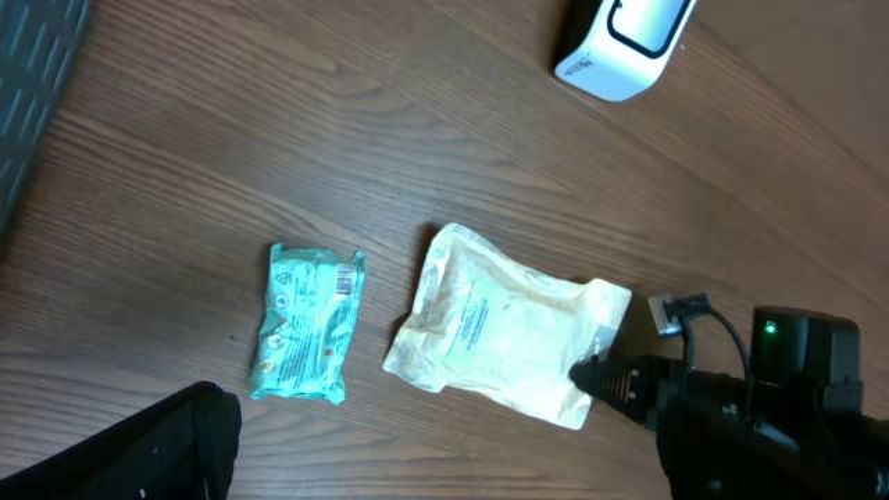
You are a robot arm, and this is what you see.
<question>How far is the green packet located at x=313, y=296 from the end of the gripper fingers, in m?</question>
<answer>Around 0.280m to the green packet located at x=313, y=296.</answer>
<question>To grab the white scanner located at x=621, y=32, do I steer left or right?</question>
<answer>Looks like right.</answer>
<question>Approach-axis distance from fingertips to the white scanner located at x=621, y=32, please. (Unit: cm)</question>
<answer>About 37.0cm, forward only.</answer>
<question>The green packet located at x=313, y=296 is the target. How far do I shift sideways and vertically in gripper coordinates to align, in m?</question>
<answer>Go 0.104m left and 0.116m down.</answer>
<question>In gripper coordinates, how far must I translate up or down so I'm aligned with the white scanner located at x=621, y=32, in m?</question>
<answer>It's 0.072m up in the gripper's frame.</answer>
